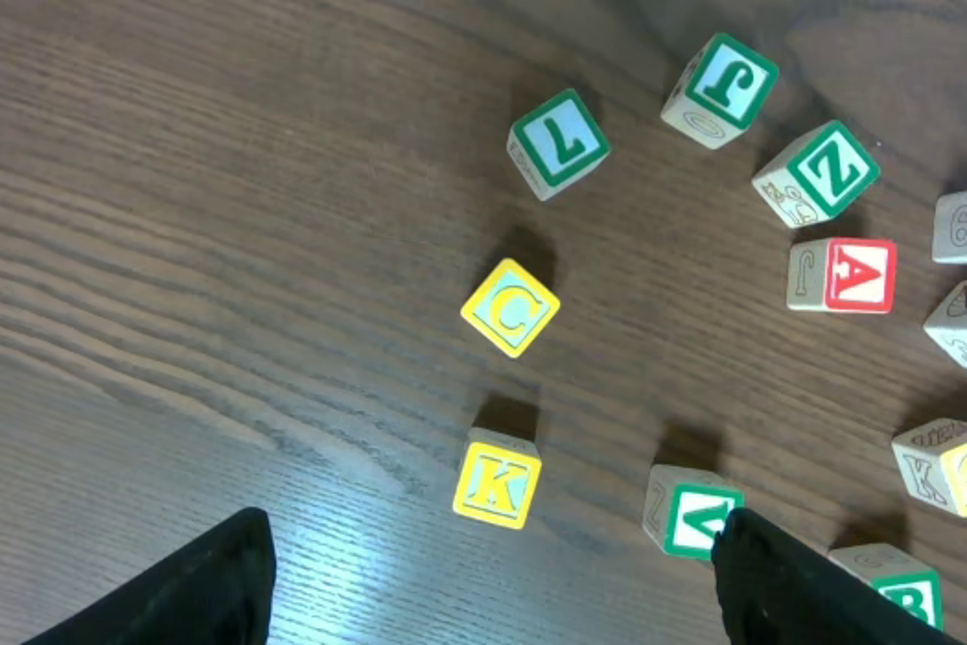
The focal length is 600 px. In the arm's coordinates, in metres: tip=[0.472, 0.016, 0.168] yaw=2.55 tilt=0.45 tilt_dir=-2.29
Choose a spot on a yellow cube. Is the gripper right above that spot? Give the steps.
Yellow cube: at (509, 310)
Where the gripper would land: (463, 403)
Gap right in the image ≈ 0.017 m
Gap up in the image ≈ 0.041 m
Image right, in the arm's axes = (cos(yaw), sin(yaw)) = (cos(2.55), sin(2.55)) = (-0.830, 0.558)
Image up, in the arm's axes = (-sin(yaw), cos(yaw)) = (-0.558, -0.830)
Move = gap right * image right + gap up * image up = 0.017 * (-0.830, 0.558) + 0.041 * (-0.558, -0.830) = (-0.037, -0.025) m
Target = tip + move = (0.472, 0.016) + (-0.037, -0.025) = (0.435, -0.009) m
Length of the move = sqrt((-0.037)^2 + (-0.025)^2) = 0.045 m
Lined up (within 0.02 m)? 0.045 >= 0.02, so no
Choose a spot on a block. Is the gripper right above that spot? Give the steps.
Block: at (730, 74)
Where the gripper would land: (463, 403)
Gap right in the image ≈ 0.105 m
Gap up in the image ≈ 0.137 m
Image right, in the arm's axes = (cos(yaw), sin(yaw)) = (cos(2.55), sin(2.55)) = (-0.830, 0.558)
Image up, in the arm's axes = (-sin(yaw), cos(yaw)) = (-0.558, -0.830)
Move = gap right * image right + gap up * image up = 0.105 * (-0.830, 0.558) + 0.137 * (-0.558, -0.830) = (-0.164, -0.055) m
Target = tip + move = (0.472, 0.016) + (-0.164, -0.055) = (0.308, -0.039) m
Length of the move = sqrt((-0.164)^2 + (-0.055)^2) = 0.173 m
Lined up (within 0.02 m)? 0.173 >= 0.02, so no
